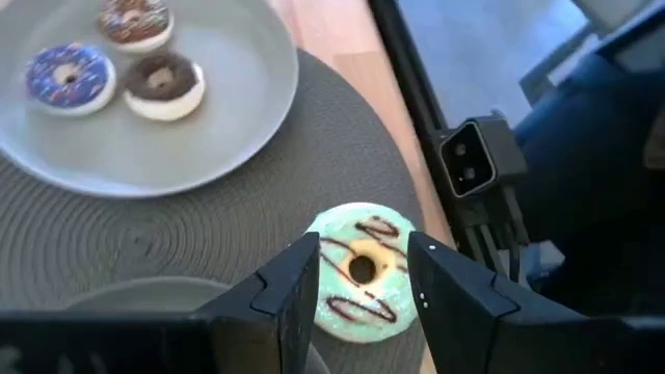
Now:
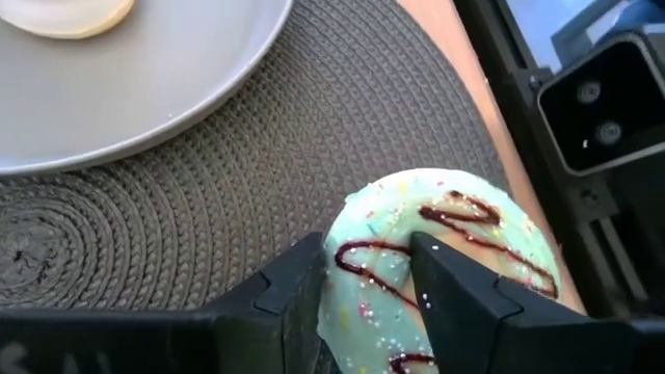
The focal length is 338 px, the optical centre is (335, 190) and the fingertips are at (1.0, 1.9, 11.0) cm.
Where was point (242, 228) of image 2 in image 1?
[256, 230]
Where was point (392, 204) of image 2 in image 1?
[339, 220]
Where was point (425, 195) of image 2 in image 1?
[358, 217]
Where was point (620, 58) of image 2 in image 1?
[470, 133]
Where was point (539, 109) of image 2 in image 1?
[441, 157]
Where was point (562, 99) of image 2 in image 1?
[450, 151]
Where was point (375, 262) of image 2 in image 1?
[326, 249]
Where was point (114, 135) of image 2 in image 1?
[191, 176]
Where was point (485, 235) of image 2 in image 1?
[390, 242]
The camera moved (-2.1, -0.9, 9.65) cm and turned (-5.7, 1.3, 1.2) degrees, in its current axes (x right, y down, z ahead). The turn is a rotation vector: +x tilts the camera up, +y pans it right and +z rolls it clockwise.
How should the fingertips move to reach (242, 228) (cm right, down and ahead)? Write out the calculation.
Match in image 1: (256, 230)
Lens distortion: small
Without the rotation = (256, 230) rotated by (5.7, -1.3, -1.2) degrees = (249, 198)
Disparity in y = 198 - 228 = -30 px
Pixels from centre = 198 - 190 = 8 px
Depth = (focal length · move down - pixels from centre · move ahead) / disparity = (338 · (-0.9) - 8 · 9.65) / (-30) = (-304.2 - 77.2) / (-30) = -381.4 / (-30) = 12.7 cm
Right of the camera = (x - centre x) · depth / focal length = (242 - 335) · 12.7 / 338 = -3.5 cm
Down from the camera = (y - centre y) · depth / focal length = (228 - 190) · 12.7 / 338 = 1.4 cm
From the fingertips = (right, down, depth) - fingertips = (-3.5, 1.4, 12.7) - (1.0, 1.9, 11.0) = (-4.5, -0.5, 1.7) cm
Would the fingertips close on that exact spot? no
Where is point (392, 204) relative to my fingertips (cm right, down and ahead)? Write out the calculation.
Match in image 1: (339, 220)
Lens distortion: small
Without the rotation = (339, 220) rotated by (5.7, -1.3, -1.2) degrees = (332, 186)
Disparity in x = 332 - 392 = -60 px
Pixels from centre = 332 - 335 = -3 px
Depth = (focal length · move right - pixels from centre · move ahead) / disparity = (338 · (-2.1) - (-3) · 9.65) / (-60) = (-709.8 - (-28.95)) / (-60) = -680.85 / (-60) = 11.3 cm
Right of the camera = (x - centre x) · depth / focal length = (392 - 335) · 11.3 / 338 = 1.9 cm
Down from the camera = (y - centre y) · depth / focal length = (204 - 190) · 11.3 / 338 = 0.5 cm
From the fingertips = (right, down, depth) - fingertips = (1.9, 0.5, 11.3) - (1.0, 1.9, 11.0) = (0.9, -1.4, 0.3) cm
Would the fingertips close on that exact spot? maybe
